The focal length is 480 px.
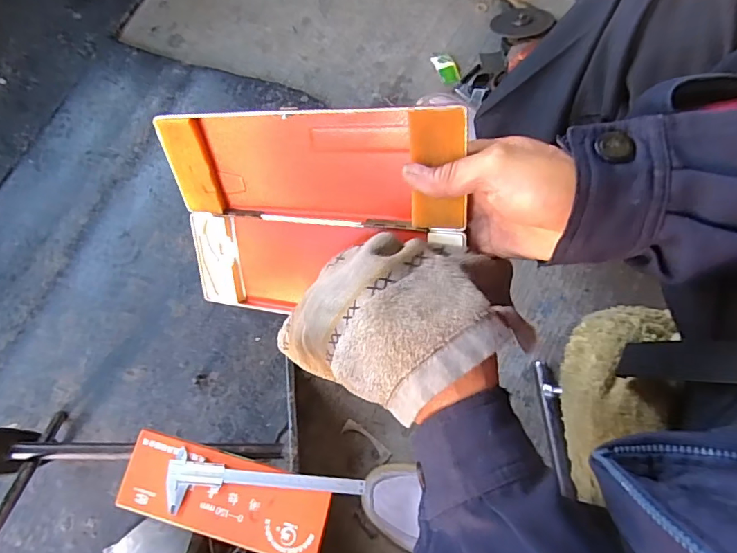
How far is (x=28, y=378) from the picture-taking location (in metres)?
0.686

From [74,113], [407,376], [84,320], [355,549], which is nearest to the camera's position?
[407,376]

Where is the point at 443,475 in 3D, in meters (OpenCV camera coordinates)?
(0.043, 0.118, 0.291)

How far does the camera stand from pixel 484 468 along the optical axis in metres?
0.277

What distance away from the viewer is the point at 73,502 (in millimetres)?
643

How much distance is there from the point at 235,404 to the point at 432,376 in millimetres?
473

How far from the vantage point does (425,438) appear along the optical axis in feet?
0.998

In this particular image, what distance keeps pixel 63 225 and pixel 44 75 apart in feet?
0.951

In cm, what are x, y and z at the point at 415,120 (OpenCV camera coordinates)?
(2.9, -9.9, 31.0)

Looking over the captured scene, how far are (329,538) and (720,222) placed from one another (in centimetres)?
56.9

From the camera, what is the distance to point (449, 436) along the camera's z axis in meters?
0.291

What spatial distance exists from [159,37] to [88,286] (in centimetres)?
48.0

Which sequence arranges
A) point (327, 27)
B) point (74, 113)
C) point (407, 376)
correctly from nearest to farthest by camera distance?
point (407, 376) → point (74, 113) → point (327, 27)

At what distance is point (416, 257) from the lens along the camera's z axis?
1.085ft

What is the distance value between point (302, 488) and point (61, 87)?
2.588ft

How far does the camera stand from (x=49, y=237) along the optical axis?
75.3 centimetres

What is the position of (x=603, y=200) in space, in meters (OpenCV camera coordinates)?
(0.131, -0.043, 0.282)

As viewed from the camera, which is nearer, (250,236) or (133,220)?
(250,236)

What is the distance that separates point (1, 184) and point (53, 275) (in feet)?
0.627

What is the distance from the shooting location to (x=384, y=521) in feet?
2.026

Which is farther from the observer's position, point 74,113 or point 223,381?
point 74,113

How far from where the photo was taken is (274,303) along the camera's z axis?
0.436 m
